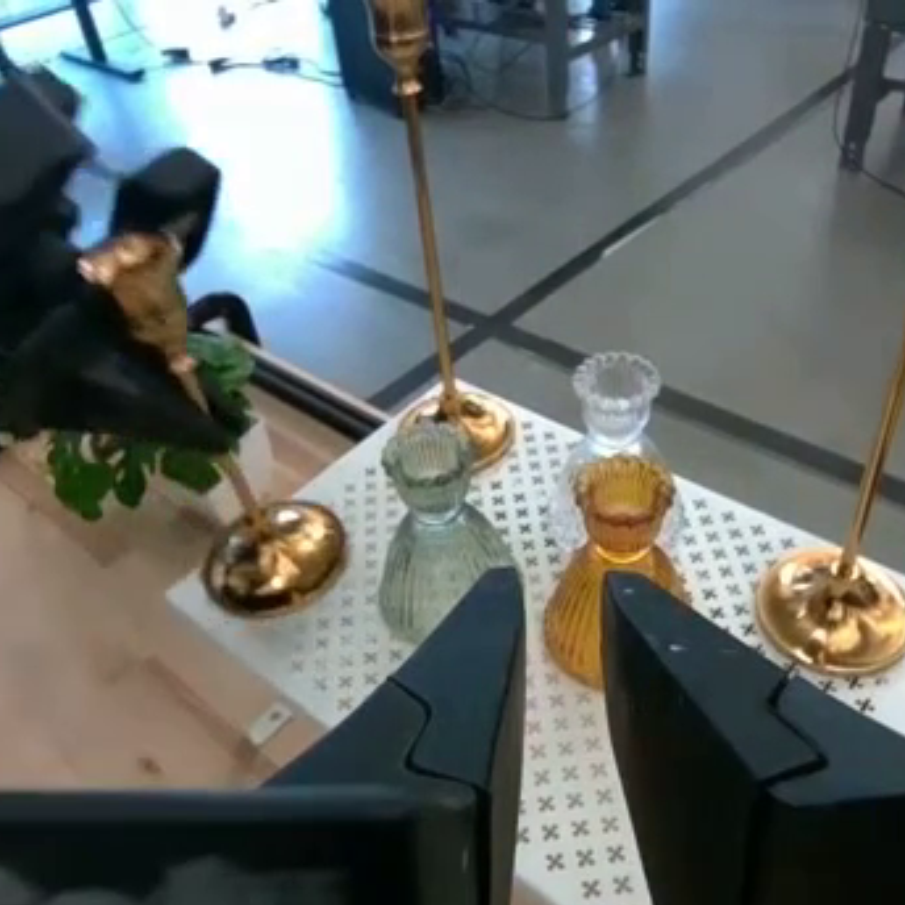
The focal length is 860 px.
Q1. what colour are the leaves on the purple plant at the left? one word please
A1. green

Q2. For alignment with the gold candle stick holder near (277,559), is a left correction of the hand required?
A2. Yes

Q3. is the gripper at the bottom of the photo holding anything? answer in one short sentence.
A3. no, its jaws are open and nothing is gripped between them.

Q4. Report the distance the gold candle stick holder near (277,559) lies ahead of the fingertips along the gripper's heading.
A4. Around 27.1 centimeters

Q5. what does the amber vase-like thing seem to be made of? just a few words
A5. ribbed, tinted glass

